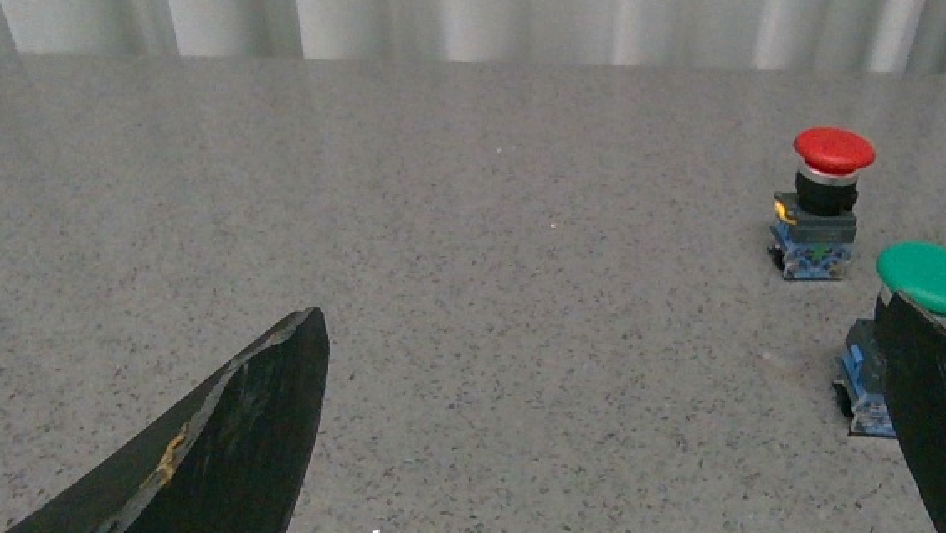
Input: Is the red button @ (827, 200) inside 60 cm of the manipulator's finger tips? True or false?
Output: true
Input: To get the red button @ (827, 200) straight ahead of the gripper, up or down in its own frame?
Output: down
